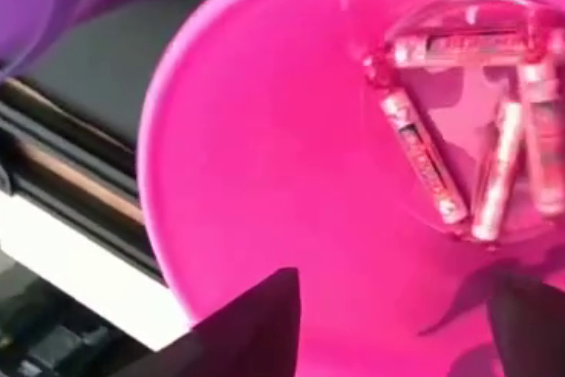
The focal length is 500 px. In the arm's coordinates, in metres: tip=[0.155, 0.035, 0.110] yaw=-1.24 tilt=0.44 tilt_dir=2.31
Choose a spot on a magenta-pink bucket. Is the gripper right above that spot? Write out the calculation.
Magenta-pink bucket: at (274, 167)
Going straight down, the gripper lands at: (486, 127)
Gap right in the image ≈ -0.062 m
Gap up in the image ≈ -0.002 m
Image right, in the arm's axes = (cos(yaw), sin(yaw)) = (cos(-1.24), sin(-1.24)) = (0.325, -0.946)
Image up, in the arm's axes = (-sin(yaw), cos(yaw)) = (0.946, 0.325)
Move = gap right * image right + gap up * image up = -0.062 * (0.325, -0.946) + (-0.002) * (0.946, 0.325) = (-0.022, 0.058) m
Goal = tip + move = (0.155, 0.035) + (-0.022, 0.058) = (0.133, 0.093) m
Length of the move = sqrt((-0.022)^2 + 0.058^2) = 0.062 m
Lined up (within 0.02 m)? 0.062 >= 0.02, so no
